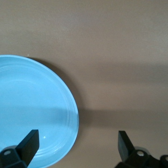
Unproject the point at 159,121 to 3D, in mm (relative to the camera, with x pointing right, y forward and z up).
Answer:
(132, 230, -65)

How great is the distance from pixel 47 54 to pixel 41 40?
22 millimetres

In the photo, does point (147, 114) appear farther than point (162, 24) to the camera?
Yes

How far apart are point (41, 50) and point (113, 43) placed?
11.1 centimetres

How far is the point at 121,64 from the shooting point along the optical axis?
21.2 cm

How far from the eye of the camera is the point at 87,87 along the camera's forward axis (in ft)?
0.73

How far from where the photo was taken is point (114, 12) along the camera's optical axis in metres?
0.20

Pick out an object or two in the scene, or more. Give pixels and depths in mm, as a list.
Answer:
- shallow round matte blue plate (21,110): 234 mm

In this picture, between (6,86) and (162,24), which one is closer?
(162,24)

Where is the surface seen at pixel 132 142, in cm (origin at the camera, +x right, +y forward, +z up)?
(8.8, 24.2, -10.8)

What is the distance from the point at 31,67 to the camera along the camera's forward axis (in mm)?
211

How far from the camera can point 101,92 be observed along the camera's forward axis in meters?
0.22

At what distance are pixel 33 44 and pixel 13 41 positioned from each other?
0.03 meters

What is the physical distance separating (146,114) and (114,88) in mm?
74

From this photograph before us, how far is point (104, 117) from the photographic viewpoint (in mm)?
234

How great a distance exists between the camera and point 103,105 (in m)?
0.23

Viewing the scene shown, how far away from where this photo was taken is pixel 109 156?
251 mm
